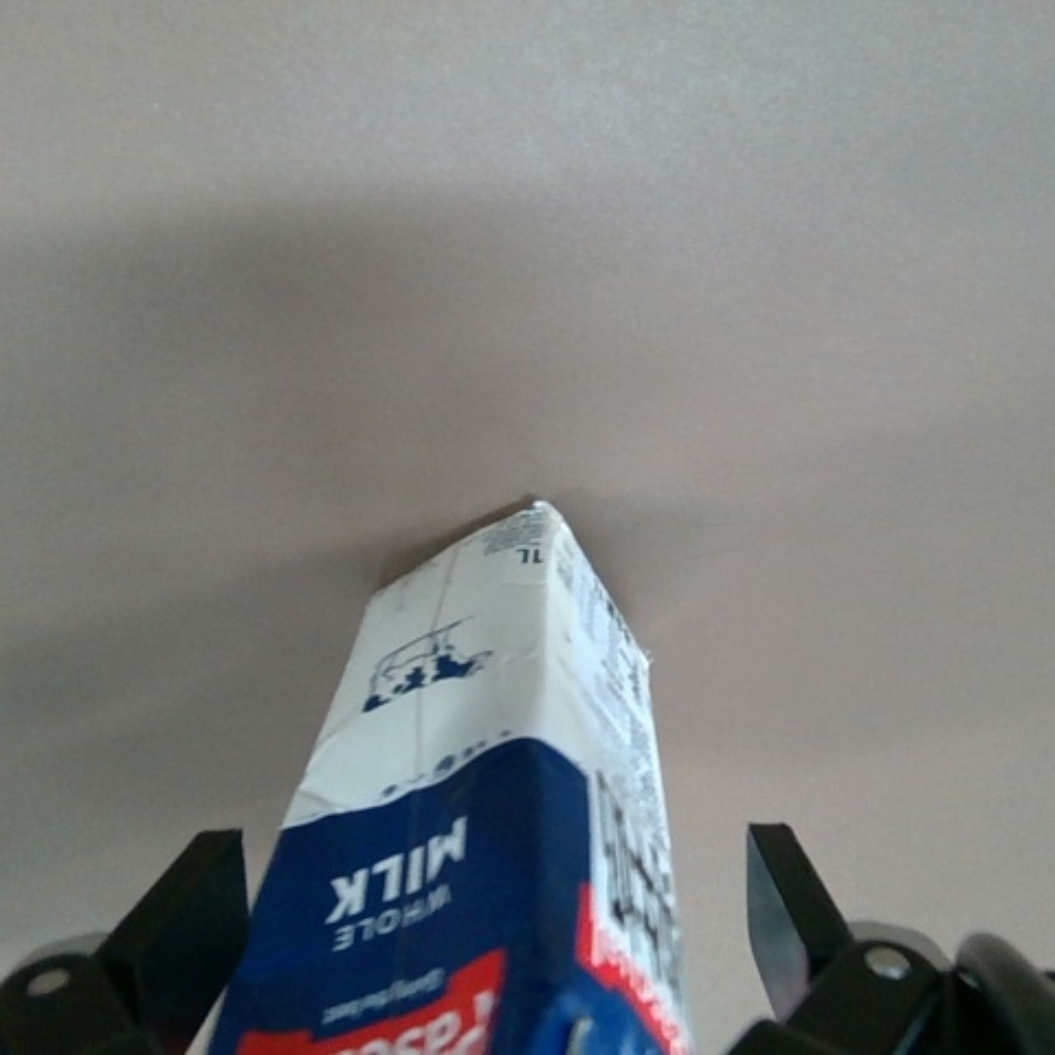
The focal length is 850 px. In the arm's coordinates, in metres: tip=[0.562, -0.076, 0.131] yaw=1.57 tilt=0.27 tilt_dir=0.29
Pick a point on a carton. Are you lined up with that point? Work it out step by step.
Carton: pixel (480, 858)
Going straight down, the gripper lands at: (483, 564)
Error right in the image ≈ -0.003 m
Error up in the image ≈ 0.016 m (as if seen from straight overhead; perspective puts the point's pixel below the landing spot)
Image right, in the arm's axes = (cos(yaw), sin(yaw)) = (cos(1.57), sin(1.57)) = (0.001, 1.000)
Image up, in the arm's axes = (-sin(yaw), cos(yaw)) = (-1.000, 0.001)
Move = error right * image right + error up * image up = -0.003 * (0.001, 1.000) + 0.016 * (-1.000, 0.001) = (-0.016, -0.003) m
Goal = tip + move = (0.562, -0.076) + (-0.016, -0.003) = (0.546, -0.079) m
Length of the move = sqrt((-0.016)^2 + (-0.003)^2) = 0.016 m
Lined up (within 0.02 m)? 0.016 < 0.02, so yes
